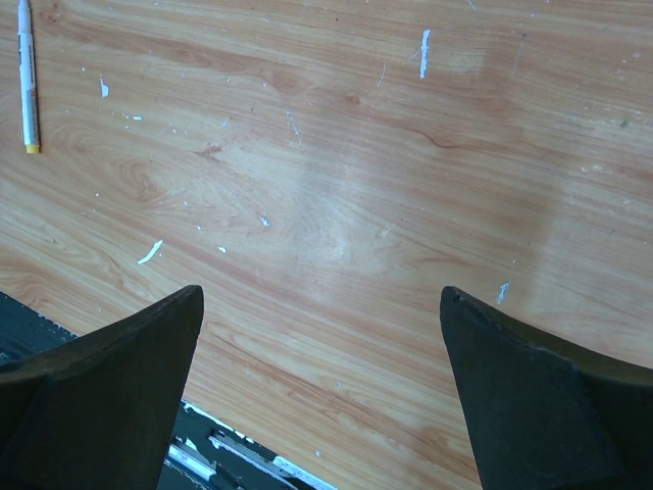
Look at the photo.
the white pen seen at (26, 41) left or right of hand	left
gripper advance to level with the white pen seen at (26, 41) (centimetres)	26.7
